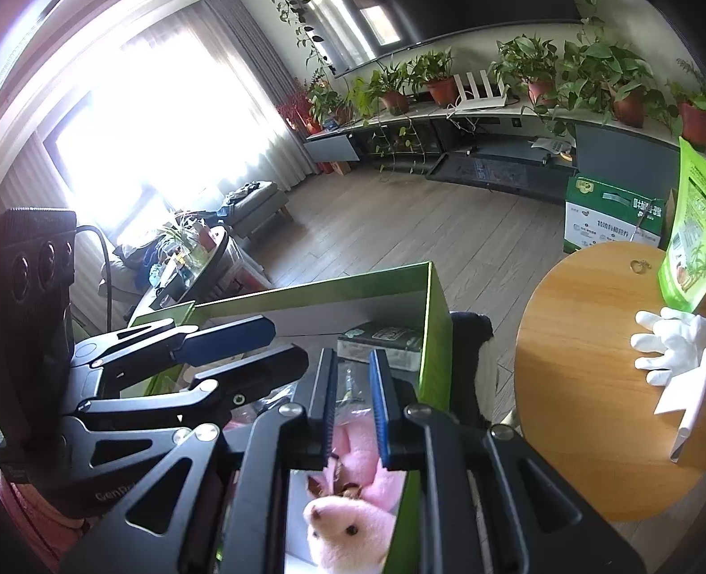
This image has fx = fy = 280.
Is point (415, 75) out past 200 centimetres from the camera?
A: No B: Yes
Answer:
A
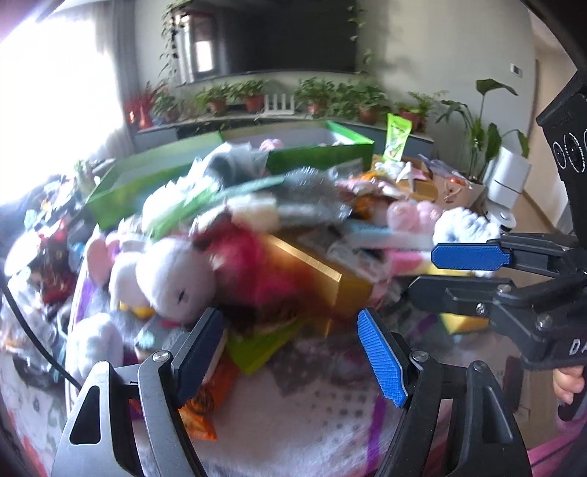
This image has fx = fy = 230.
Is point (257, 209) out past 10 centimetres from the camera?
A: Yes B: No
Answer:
A
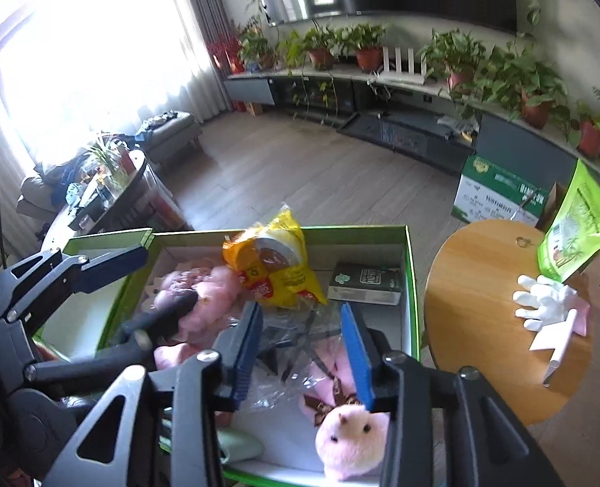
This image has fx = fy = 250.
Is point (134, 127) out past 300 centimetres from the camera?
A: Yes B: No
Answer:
B
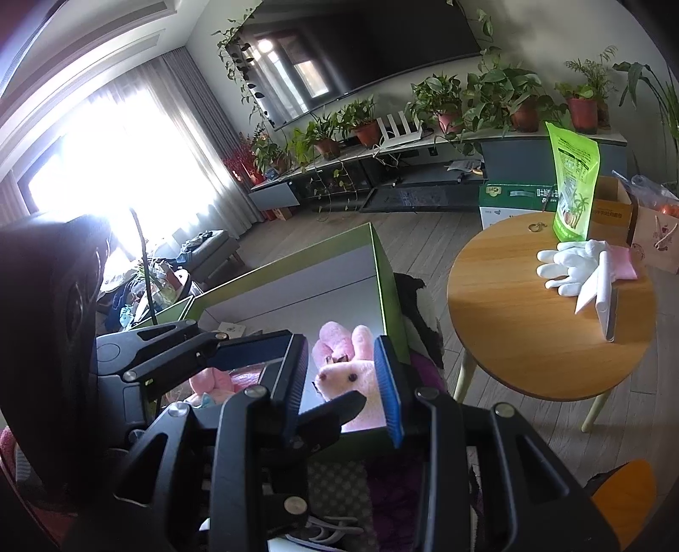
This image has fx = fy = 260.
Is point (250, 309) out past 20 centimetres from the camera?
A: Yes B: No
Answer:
A
